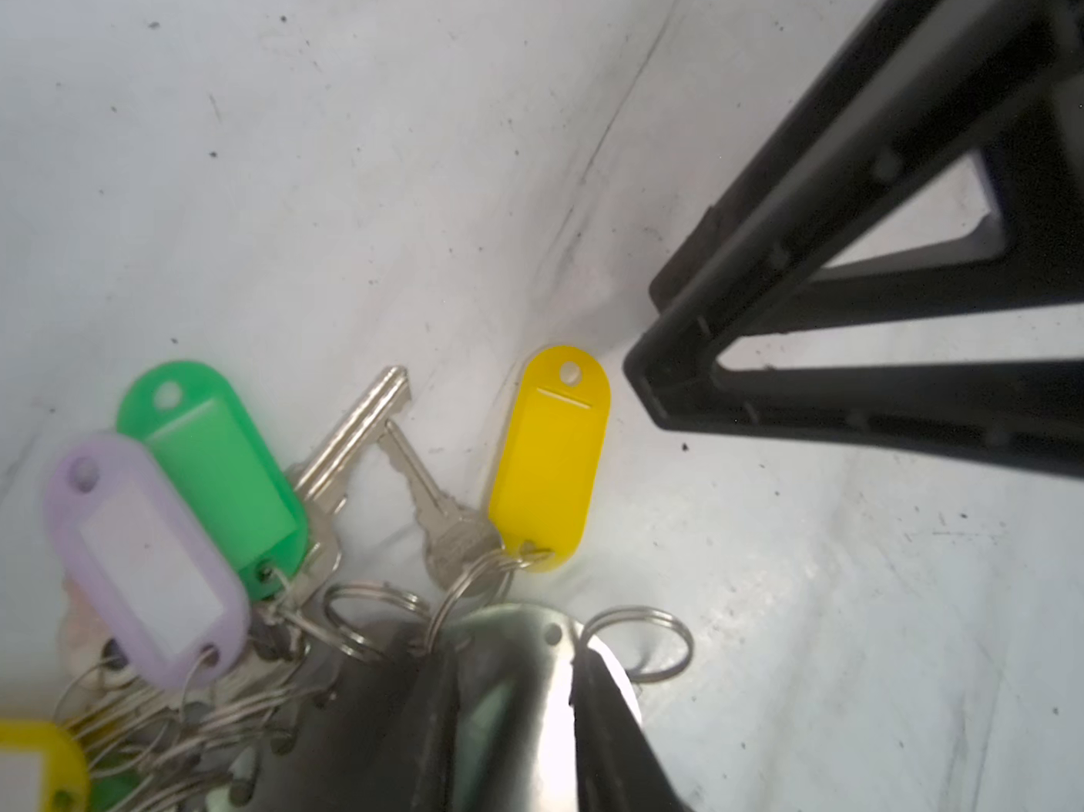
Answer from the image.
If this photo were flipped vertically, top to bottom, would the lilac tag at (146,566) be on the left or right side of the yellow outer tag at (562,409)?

Left

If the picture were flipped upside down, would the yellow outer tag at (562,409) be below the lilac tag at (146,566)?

Yes

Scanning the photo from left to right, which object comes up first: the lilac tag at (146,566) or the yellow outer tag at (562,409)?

The lilac tag

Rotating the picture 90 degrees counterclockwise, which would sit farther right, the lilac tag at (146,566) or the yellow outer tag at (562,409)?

The lilac tag

